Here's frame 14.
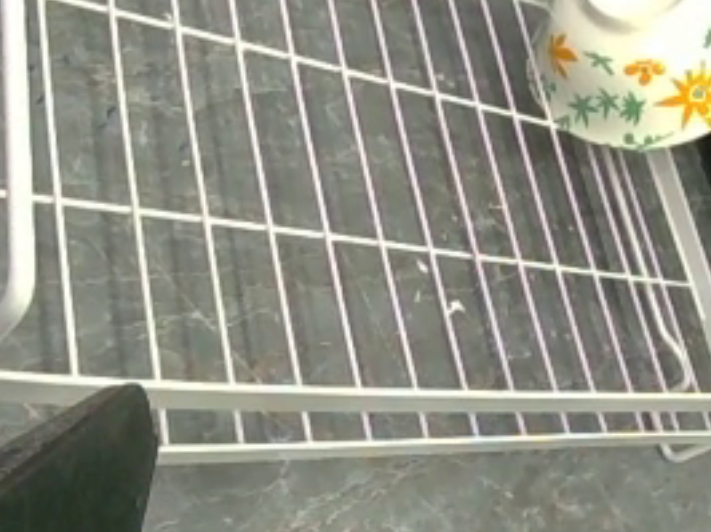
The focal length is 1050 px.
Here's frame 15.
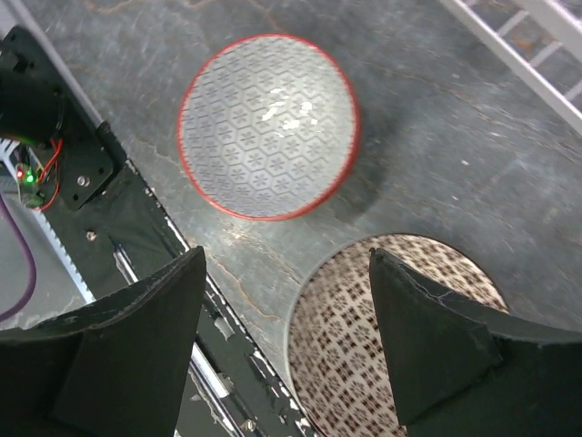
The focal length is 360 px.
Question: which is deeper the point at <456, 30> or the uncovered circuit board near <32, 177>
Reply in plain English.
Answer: The uncovered circuit board near <32, 177>.

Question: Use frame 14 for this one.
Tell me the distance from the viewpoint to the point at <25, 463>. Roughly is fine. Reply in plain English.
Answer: Roughly 11 cm.

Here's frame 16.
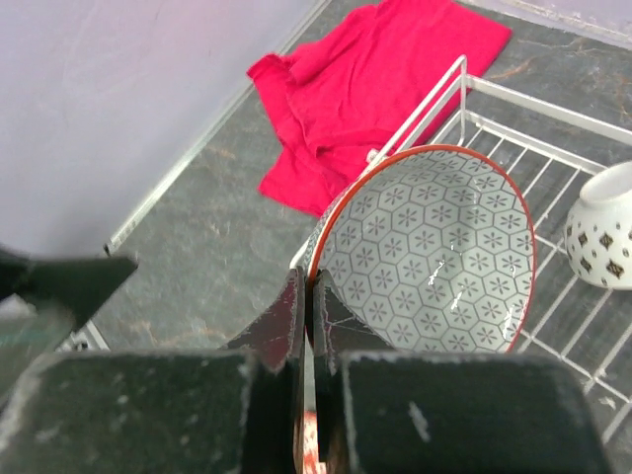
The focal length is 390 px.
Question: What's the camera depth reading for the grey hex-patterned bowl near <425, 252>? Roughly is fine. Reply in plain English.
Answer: Maybe 18 cm.

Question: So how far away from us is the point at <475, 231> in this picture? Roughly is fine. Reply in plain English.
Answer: The camera is 18 cm from the point at <475, 231>.

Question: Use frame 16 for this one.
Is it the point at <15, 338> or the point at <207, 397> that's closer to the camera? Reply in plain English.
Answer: The point at <207, 397>, I think.

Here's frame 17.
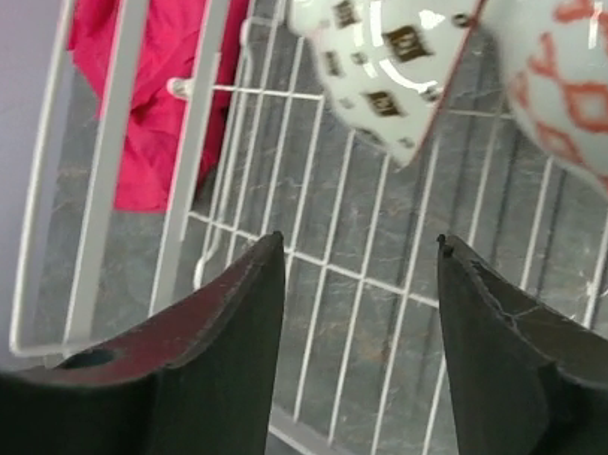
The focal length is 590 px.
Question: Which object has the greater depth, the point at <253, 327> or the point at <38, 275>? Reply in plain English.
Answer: The point at <38, 275> is further away.

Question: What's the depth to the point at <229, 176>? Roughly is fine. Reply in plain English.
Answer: Roughly 44 cm.

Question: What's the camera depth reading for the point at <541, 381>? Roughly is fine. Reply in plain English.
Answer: Around 6 cm.

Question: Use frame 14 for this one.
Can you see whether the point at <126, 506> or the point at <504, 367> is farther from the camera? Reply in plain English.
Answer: That's the point at <504, 367>.

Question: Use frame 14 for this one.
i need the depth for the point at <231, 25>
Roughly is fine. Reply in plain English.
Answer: I'd estimate 49 cm.

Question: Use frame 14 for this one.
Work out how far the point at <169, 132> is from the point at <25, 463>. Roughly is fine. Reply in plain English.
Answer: I'd say 34 cm.

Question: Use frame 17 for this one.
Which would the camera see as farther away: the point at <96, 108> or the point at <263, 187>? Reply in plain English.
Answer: Looks like the point at <96, 108>.

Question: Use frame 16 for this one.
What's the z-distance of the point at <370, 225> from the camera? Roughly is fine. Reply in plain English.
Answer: I'd estimate 17 cm.

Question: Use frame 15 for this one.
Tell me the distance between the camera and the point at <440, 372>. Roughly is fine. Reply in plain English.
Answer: About 8 cm.

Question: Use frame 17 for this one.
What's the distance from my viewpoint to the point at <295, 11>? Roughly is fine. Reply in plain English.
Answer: Close to 20 cm.

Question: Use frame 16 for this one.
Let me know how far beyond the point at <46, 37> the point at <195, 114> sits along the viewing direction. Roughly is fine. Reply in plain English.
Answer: The gap is 19 cm.

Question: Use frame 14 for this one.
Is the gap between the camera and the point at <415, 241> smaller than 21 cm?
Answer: No

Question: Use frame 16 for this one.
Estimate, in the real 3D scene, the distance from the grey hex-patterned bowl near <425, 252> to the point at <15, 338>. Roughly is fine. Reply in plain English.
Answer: roughly 20 cm

